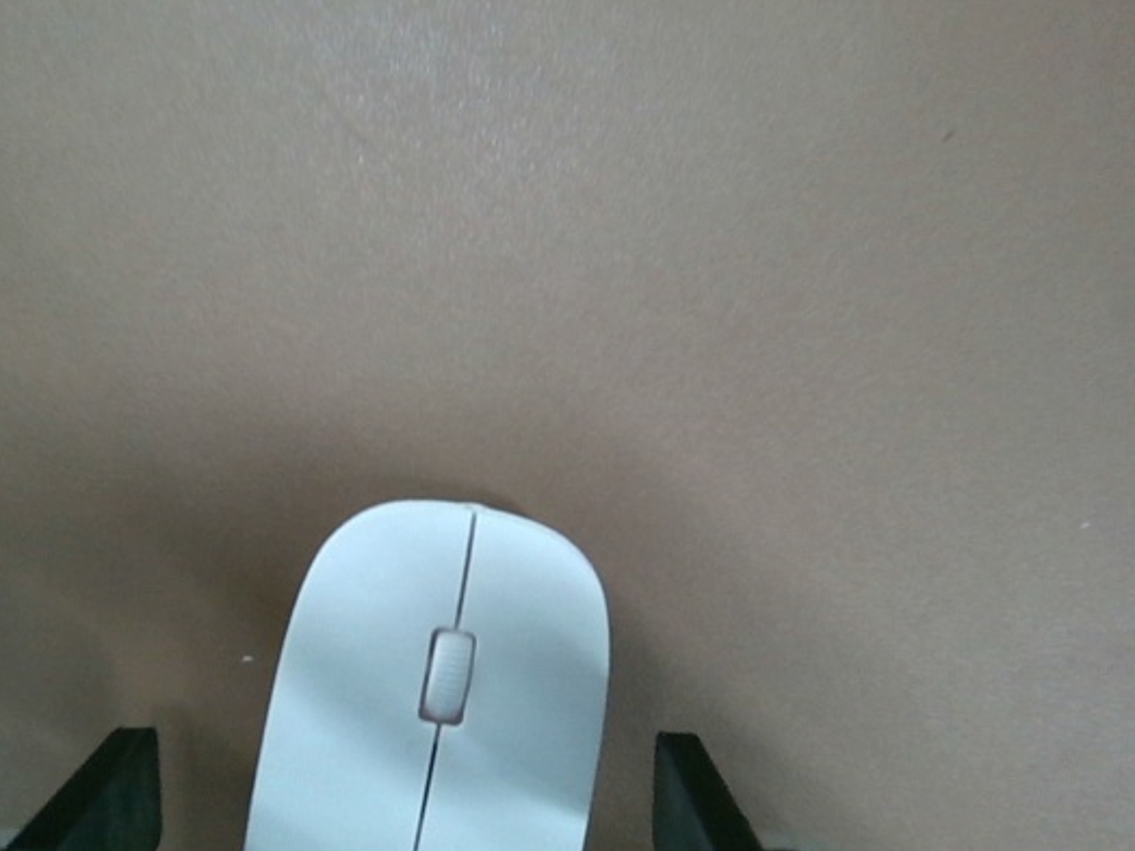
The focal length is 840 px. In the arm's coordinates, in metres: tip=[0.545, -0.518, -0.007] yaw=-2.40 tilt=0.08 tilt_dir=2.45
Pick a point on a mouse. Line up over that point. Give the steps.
Mouse: pixel (423, 782)
Spot straight below the gripper: (408, 751)
Error right in the image: about 0.004 m
Error up in the image: about 0.006 m (measured in the arm's xy plane; from this camera angle, the point appears below the landing spot)
Image right, in the arm's axes = (cos(yaw), sin(yaw)) = (cos(-2.40), sin(-2.40)) = (-0.737, -0.675)
Image up, in the arm's axes = (-sin(yaw), cos(yaw)) = (0.675, -0.737)
Move = error right * image right + error up * image up = 0.004 * (-0.737, -0.675) + 0.006 * (0.675, -0.737) = (0.001, -0.007) m
Target = tip + move = (0.545, -0.518) + (0.001, -0.007) = (0.546, -0.525) m
Distance to move = sqrt(0.001^2 + (-0.007)^2) = 0.007 m
Already lined up (within 0.02 m)? 0.007 < 0.02, so yes
